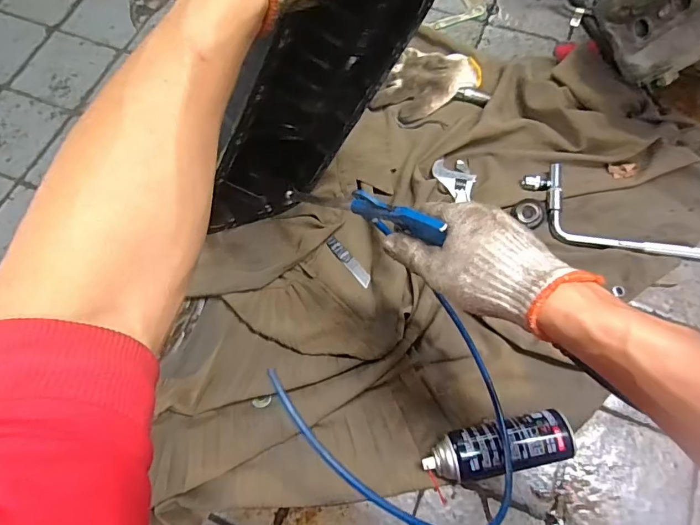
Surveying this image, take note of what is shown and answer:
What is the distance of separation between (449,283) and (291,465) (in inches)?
14.31

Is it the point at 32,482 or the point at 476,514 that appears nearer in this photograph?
the point at 32,482

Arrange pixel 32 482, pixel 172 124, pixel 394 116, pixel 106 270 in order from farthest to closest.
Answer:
pixel 394 116 > pixel 172 124 > pixel 106 270 > pixel 32 482

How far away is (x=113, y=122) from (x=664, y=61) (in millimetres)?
725

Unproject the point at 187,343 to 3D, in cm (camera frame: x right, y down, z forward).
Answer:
(-23.2, 11.6, 63.1)

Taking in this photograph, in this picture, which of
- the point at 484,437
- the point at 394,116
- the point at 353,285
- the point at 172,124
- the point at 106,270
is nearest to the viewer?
the point at 106,270

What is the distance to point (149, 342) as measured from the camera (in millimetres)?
231

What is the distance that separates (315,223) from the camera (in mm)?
669

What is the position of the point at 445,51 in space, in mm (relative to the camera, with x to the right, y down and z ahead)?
(166, -368, 769)

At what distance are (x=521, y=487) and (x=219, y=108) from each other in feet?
1.832

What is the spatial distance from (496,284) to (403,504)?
1.244 ft

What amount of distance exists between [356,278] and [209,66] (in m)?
0.440

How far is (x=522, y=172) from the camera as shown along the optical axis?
2.325 ft

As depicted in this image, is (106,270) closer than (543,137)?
Yes

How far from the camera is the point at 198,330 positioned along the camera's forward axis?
0.636 m

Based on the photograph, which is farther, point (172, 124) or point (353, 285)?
point (353, 285)

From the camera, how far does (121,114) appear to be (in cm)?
23.2

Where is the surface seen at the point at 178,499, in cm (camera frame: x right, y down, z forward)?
(-20.8, 28.8, 53.8)

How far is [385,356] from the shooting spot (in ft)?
1.935

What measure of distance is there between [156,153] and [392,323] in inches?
16.63

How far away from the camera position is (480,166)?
28.18 inches

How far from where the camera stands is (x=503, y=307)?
0.320 m

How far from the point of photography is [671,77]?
685mm
